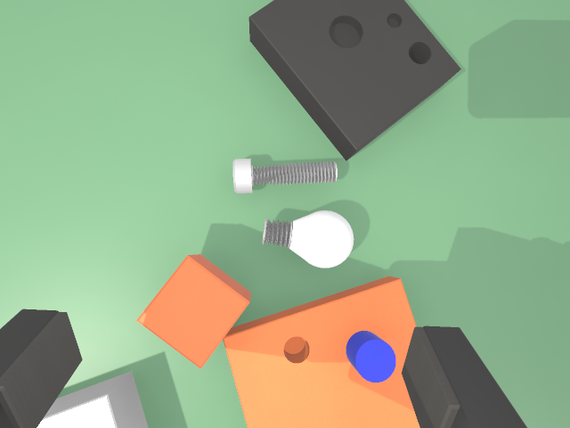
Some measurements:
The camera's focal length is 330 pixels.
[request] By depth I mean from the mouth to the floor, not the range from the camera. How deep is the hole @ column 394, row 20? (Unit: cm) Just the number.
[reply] 0.3
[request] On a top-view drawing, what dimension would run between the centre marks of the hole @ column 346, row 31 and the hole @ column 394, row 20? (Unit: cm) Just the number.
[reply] 2.4
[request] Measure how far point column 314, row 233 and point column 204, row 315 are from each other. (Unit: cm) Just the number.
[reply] 5.2
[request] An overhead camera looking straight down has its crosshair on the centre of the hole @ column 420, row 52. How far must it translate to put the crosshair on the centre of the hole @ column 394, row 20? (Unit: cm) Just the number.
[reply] 1.9
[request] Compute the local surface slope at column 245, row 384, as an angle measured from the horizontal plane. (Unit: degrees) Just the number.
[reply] 0
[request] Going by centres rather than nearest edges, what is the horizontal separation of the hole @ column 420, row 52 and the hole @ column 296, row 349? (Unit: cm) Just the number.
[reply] 14.3
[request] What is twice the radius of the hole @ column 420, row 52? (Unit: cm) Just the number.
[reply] 1.1
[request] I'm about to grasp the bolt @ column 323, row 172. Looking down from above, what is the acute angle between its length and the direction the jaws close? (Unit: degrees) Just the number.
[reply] 6
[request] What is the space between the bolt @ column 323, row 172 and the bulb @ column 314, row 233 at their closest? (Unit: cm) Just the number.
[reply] 1.3
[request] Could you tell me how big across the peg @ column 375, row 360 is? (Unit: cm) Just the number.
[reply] 1.6
